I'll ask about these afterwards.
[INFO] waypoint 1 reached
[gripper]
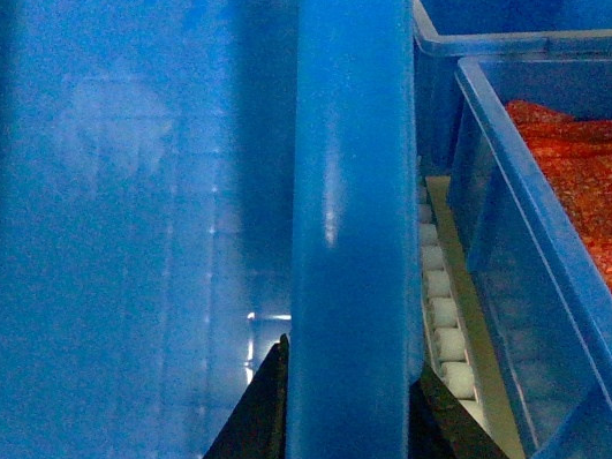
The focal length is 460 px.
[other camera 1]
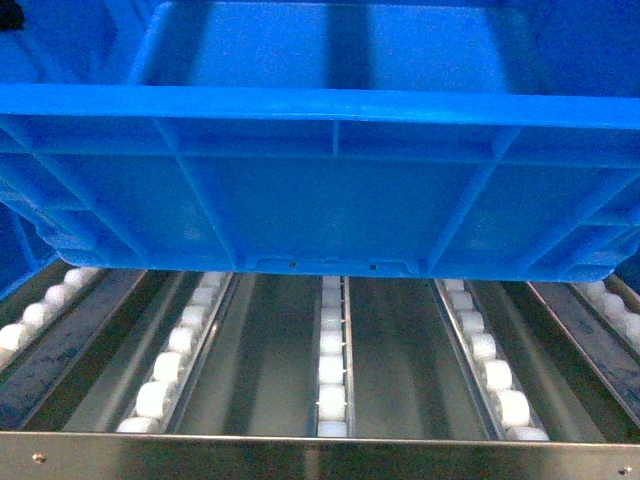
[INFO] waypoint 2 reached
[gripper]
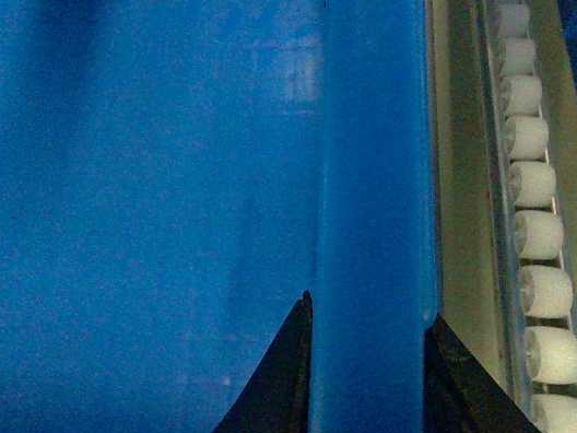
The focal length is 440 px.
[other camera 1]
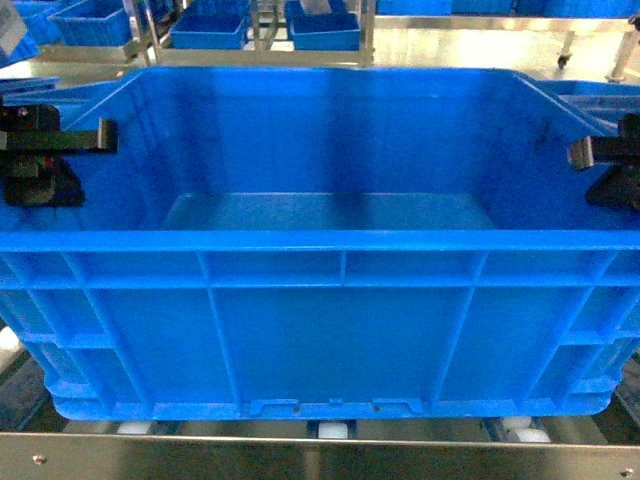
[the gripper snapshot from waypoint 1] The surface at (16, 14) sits 10 in from the camera.
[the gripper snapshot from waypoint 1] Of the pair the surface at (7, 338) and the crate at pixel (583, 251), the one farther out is the crate at pixel (583, 251).
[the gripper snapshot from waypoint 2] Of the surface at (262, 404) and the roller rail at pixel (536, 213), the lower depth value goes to the surface at (262, 404).
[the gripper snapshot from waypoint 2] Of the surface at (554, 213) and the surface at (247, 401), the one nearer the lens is the surface at (247, 401).
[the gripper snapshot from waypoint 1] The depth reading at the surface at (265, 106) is 9 in.
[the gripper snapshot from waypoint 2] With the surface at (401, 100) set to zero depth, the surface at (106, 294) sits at 6 in.
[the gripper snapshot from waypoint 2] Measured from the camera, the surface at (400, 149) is 3 in away.
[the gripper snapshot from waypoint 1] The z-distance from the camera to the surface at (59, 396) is 8 in.
